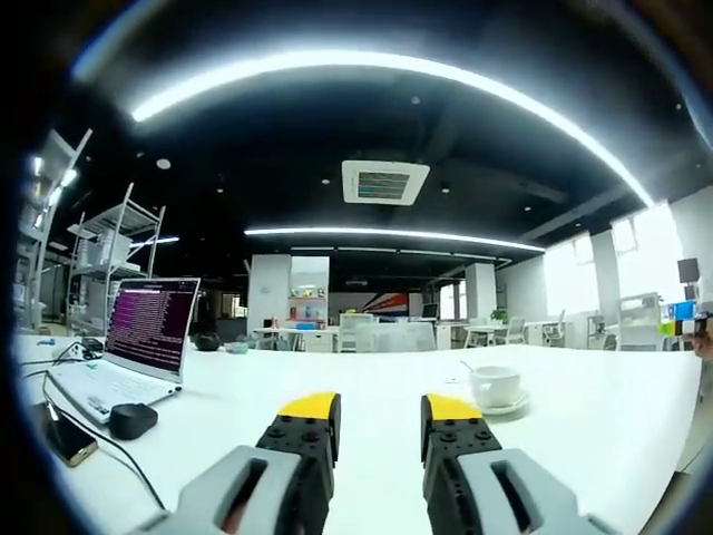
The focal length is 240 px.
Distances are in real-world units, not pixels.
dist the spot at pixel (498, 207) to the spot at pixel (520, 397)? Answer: I get 372.8 centimeters.
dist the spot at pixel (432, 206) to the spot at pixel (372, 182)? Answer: I get 123.2 centimeters.
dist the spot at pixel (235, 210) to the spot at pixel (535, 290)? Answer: I get 689.9 centimeters.
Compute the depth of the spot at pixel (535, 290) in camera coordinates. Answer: The spot at pixel (535, 290) sits about 517.6 centimeters away.
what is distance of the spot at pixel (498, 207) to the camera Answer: About 326.4 centimeters.
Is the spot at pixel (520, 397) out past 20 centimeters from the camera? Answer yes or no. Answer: yes
